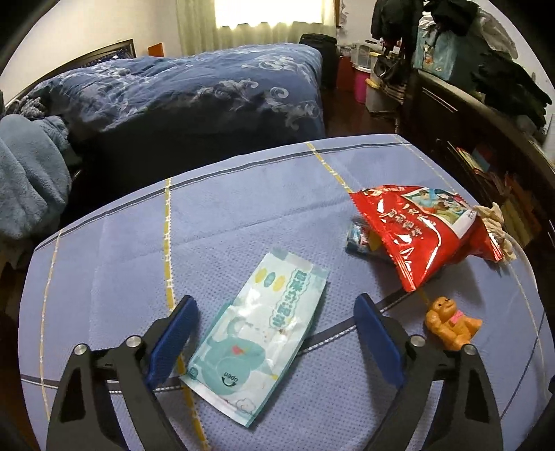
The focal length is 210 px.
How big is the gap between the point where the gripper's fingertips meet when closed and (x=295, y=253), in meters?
0.03

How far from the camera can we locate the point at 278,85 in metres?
0.30

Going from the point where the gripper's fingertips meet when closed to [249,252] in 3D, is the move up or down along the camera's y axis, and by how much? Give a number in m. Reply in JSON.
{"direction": "up", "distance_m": 0.025}

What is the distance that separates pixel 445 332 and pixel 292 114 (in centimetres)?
35.2

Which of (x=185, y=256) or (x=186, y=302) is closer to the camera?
(x=186, y=302)

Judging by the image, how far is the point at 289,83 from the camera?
0.992ft

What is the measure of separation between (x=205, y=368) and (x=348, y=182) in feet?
0.61

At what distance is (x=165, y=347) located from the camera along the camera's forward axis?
72 millimetres

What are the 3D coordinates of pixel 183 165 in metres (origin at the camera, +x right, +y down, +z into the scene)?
(-0.190, -0.154, 0.400)

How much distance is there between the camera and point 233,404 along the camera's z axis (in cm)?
7.7

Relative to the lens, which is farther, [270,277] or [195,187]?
[195,187]

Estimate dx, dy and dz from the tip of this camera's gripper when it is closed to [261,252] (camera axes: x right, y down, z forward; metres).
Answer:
(-0.008, -0.025, 0.012)

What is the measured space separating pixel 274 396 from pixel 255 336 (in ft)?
0.12

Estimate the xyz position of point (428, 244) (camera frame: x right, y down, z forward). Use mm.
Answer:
(88, 3, 98)

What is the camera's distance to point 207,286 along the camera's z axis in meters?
0.13

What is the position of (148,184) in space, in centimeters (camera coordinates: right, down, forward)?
(-30.8, -13.3, 44.6)

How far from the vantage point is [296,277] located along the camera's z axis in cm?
11.8

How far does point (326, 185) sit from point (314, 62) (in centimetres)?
54.7

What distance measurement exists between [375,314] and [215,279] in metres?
0.10

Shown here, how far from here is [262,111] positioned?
1.017 feet

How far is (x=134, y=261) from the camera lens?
5.41 inches

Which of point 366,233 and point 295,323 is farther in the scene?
point 366,233

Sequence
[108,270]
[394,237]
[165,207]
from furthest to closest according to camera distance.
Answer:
[165,207], [108,270], [394,237]

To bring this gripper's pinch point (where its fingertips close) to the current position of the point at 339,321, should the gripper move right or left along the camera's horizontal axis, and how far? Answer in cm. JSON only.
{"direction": "right", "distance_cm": 3.8}

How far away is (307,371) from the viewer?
0.10 m

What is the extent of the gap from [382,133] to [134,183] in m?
1.70

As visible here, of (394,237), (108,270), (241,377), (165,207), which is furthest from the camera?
(165,207)
